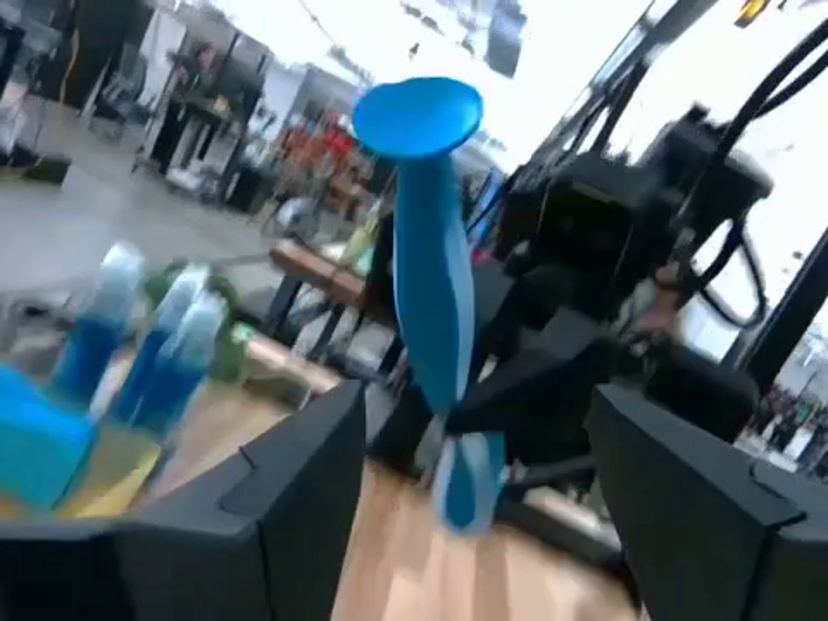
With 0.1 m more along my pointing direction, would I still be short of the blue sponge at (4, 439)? yes
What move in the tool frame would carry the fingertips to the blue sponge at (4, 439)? left 32.8 cm, then down 16.8 cm, then forward 25.0 cm
